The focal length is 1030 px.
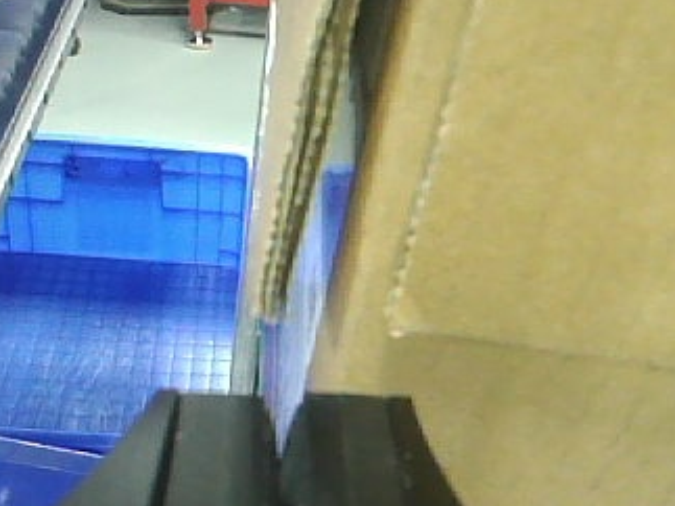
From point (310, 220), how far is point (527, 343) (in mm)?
44

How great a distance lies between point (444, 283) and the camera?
14.8cm

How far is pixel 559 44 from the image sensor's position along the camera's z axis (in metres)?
0.13

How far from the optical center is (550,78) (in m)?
0.13

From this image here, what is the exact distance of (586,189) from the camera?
141mm

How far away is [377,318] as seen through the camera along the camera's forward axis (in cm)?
15.3

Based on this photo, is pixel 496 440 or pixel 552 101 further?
pixel 496 440

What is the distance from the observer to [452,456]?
0.567 ft

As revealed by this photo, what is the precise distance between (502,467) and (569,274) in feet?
0.14

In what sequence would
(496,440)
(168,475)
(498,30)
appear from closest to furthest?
(168,475), (498,30), (496,440)

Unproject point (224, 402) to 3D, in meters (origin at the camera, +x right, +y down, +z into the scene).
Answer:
(-0.012, 0.016, 0.110)

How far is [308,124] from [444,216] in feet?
0.08

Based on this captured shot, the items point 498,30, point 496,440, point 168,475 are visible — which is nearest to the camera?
point 168,475

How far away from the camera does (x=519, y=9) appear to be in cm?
12.7

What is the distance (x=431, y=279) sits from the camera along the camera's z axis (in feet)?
0.49

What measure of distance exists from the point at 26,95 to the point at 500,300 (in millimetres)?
401

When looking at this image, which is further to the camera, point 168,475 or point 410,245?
point 410,245

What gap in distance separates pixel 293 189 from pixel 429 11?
0.04 m

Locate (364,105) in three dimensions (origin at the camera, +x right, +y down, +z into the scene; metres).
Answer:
(0.004, -0.022, 0.152)

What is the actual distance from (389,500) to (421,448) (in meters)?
0.01

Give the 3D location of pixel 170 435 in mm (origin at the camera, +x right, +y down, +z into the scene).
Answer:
(-17, 18, 102)

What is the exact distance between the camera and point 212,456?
0.10m
